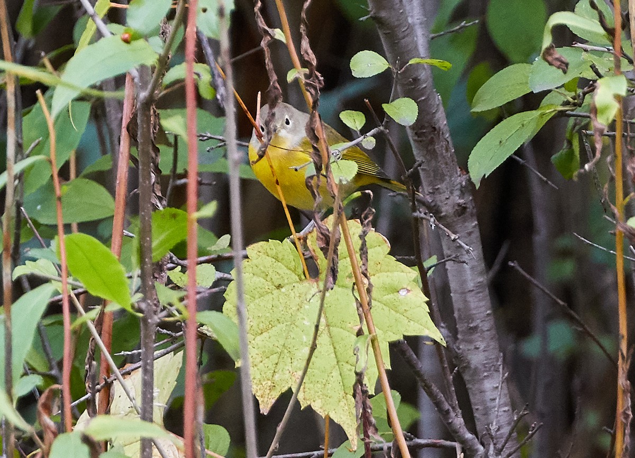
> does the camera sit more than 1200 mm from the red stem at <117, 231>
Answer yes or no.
No.
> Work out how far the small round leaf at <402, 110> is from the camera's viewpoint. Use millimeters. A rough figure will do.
Approx. 658 mm.
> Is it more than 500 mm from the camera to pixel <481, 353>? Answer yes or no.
Yes.
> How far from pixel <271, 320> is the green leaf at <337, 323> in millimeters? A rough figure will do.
Approx. 44 mm.
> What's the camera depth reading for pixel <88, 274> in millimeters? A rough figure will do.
Approx. 469 mm.
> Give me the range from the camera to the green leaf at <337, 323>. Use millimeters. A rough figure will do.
Approx. 640 mm.
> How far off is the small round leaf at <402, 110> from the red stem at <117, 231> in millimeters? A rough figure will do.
Approx. 202 mm.
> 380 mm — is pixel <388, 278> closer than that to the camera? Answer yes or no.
No.
